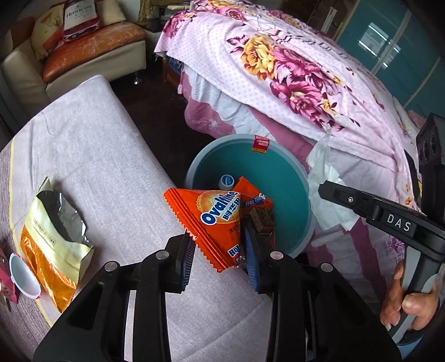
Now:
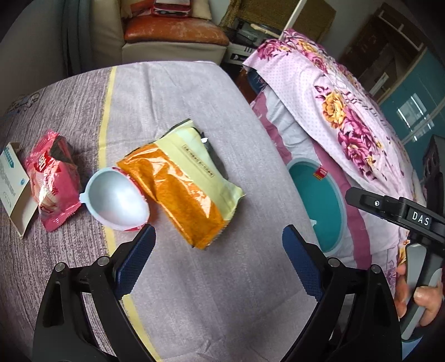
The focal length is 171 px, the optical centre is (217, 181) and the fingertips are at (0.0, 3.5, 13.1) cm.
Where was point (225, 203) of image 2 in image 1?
[71, 267]
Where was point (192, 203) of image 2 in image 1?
[53, 272]
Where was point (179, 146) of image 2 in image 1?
[32, 220]
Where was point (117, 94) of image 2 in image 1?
[14, 170]
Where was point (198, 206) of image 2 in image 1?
[56, 274]
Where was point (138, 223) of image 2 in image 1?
[39, 293]
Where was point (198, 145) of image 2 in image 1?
[41, 213]
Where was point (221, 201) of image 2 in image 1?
[66, 267]
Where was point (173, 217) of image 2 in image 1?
[46, 288]
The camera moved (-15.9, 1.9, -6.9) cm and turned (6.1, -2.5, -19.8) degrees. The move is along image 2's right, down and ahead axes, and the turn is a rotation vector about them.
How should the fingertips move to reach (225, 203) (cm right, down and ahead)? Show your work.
In image 1: (71, 267)
Lens distortion: too large to triangulate
Depth by eye ≈ 16.5 cm
Right of the camera = (x − centre x) × depth ÷ focal length = (225 − 217) × 16.5 ÷ 171 = 0.8 cm
Down from the camera = (y − centre y) × depth ÷ focal length = (203 − 181) × 16.5 ÷ 171 = 2.1 cm
Offset = (right, down, depth) − fingertips = (0.8, 2.1, 16.5) − (0.0, 3.5, 13.1) = (0.8, -1.4, 3.4) cm
Between the fingers? no
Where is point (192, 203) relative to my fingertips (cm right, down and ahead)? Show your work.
In image 1: (53, 272)
Lens distortion: too large to triangulate
Depth by eye ≈ 16.0 cm
Right of the camera = (x − centre x) × depth ÷ focal length = (192 − 217) × 16.0 ÷ 171 = -2.3 cm
Down from the camera = (y − centre y) × depth ÷ focal length = (203 − 181) × 16.0 ÷ 171 = 2.1 cm
Offset = (right, down, depth) − fingertips = (-2.3, 2.1, 16.0) − (0.0, 3.5, 13.1) = (-2.3, -1.4, 2.9) cm
Between the fingers? no
